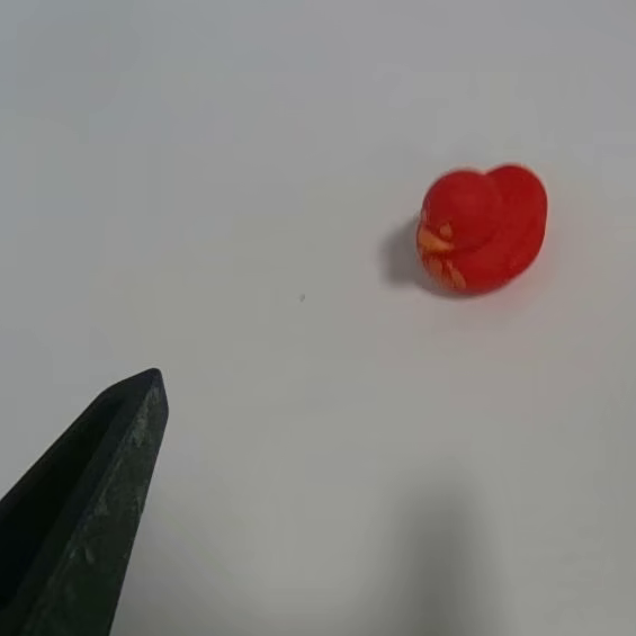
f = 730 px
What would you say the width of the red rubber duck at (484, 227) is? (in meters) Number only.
0.04

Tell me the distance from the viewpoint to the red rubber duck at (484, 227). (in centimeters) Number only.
23

